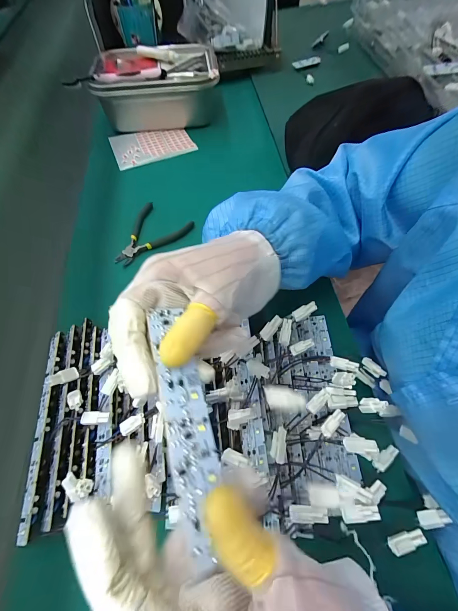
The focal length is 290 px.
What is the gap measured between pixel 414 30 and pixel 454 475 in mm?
1015

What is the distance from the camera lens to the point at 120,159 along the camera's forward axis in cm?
54.8

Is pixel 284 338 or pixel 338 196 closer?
pixel 284 338

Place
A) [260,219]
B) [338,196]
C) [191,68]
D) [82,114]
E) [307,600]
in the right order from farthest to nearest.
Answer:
[82,114] > [191,68] > [338,196] > [260,219] > [307,600]

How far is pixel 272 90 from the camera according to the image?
65.1cm

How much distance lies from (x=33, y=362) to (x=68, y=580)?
1.032 feet

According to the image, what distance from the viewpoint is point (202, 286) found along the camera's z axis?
0.561 feet

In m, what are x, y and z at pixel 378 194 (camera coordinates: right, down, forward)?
(0.146, -0.108, 0.279)

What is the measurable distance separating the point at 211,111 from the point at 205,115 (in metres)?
0.01

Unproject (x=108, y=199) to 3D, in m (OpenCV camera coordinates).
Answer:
(-0.235, -0.206, 0.560)

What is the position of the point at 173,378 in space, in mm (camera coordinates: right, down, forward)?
(-31, 40, 158)

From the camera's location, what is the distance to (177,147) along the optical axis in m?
0.56

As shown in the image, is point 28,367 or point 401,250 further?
point 28,367

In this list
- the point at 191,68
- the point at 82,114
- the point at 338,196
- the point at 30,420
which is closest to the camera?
the point at 338,196

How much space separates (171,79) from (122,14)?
0.906ft

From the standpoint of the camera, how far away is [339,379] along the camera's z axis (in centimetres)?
24.8

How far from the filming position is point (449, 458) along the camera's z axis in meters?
0.20

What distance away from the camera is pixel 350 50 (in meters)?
0.69

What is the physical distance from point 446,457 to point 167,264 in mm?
232

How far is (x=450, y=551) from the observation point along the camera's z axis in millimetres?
238

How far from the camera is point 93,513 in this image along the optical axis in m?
0.11

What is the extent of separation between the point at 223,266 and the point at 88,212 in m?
0.50

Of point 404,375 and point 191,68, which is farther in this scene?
point 191,68
